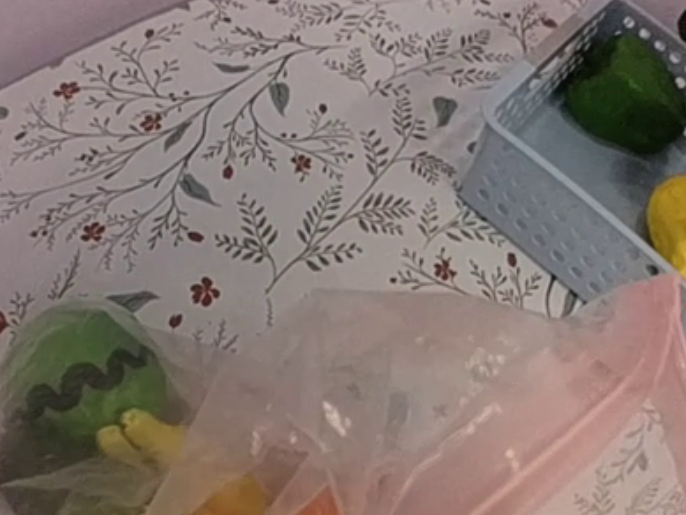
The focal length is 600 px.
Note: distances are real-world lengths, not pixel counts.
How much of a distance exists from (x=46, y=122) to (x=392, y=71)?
0.25 metres

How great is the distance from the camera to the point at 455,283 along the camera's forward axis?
1.175 ft

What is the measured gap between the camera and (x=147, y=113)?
38.9 cm

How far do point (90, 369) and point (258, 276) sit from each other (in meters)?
0.11

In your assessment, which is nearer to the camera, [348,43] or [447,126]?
[447,126]

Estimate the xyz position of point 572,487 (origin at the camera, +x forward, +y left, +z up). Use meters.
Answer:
(0.306, -0.130, -0.129)

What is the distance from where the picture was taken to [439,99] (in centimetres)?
42.9

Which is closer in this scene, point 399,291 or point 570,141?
point 399,291

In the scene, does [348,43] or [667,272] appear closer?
[667,272]

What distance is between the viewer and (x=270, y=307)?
0.34 m

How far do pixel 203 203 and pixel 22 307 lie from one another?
0.13m

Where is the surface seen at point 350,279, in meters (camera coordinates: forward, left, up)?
(0.349, -0.004, -0.013)

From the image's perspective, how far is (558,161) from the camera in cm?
41.2

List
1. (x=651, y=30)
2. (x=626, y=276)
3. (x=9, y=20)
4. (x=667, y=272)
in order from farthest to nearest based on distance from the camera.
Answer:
1. (x=651, y=30)
2. (x=9, y=20)
3. (x=626, y=276)
4. (x=667, y=272)

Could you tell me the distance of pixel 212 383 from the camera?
0.30m

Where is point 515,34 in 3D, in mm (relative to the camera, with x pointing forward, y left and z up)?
(482, -148, 193)

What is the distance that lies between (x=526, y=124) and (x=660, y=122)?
0.332ft

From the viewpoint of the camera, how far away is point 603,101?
0.39 metres

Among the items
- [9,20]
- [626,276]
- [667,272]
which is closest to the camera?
[667,272]

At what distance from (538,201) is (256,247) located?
0.17m

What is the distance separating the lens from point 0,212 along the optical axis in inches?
13.38

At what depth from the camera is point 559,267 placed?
355mm

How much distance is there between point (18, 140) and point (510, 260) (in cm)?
33.8
